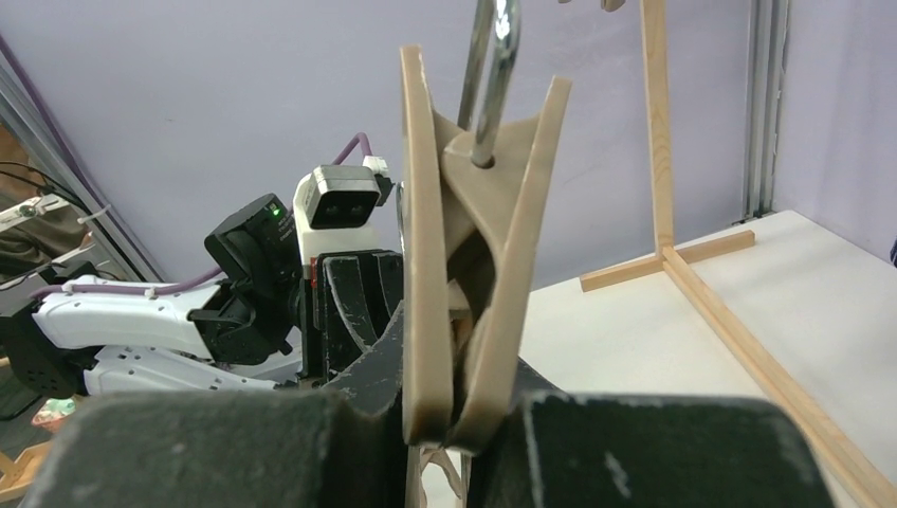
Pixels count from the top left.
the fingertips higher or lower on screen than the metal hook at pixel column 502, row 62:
lower
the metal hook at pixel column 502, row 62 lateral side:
right
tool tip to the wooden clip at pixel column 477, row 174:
7.0 centimeters
